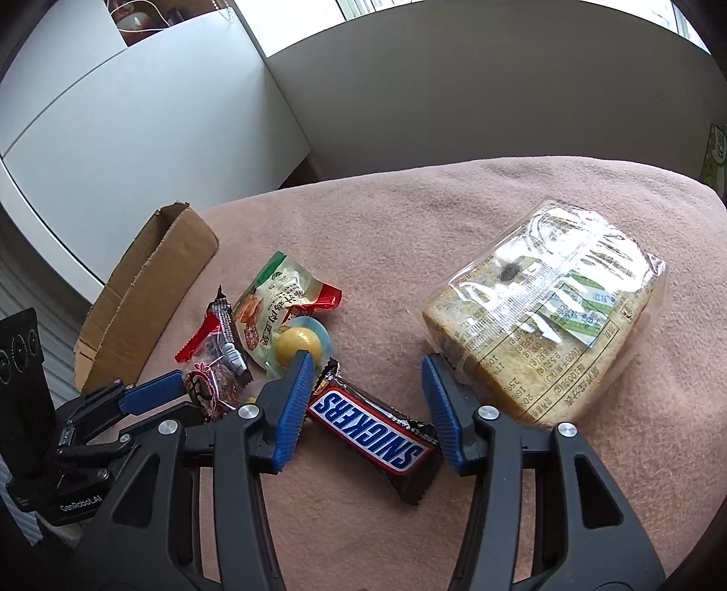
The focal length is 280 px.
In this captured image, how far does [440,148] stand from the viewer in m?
0.59

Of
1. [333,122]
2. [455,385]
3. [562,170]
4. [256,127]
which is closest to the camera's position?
[455,385]

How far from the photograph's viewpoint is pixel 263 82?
538 mm

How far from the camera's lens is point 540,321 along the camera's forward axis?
0.287 feet

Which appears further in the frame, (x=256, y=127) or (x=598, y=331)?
(x=256, y=127)

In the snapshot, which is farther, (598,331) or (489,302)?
(489,302)

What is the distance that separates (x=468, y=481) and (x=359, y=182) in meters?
0.25

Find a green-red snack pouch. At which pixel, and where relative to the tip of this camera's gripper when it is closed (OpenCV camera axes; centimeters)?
(273,305), offset (-6.3, -2.4, 5.2)

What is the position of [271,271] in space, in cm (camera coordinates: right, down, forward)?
(-7.6, -1.3, 21.9)

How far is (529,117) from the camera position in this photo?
1.426 feet

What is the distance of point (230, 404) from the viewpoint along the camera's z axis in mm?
139

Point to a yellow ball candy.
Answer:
(293, 343)

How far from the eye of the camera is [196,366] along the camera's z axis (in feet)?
0.47

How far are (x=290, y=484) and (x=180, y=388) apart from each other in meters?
0.10

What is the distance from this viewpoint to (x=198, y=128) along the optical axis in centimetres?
43.3

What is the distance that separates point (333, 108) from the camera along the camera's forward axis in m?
0.60

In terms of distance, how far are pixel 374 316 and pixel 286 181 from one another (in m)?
0.70

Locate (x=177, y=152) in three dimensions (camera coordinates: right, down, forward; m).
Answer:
(-0.363, -0.259, 0.408)

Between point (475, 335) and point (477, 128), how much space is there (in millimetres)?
592
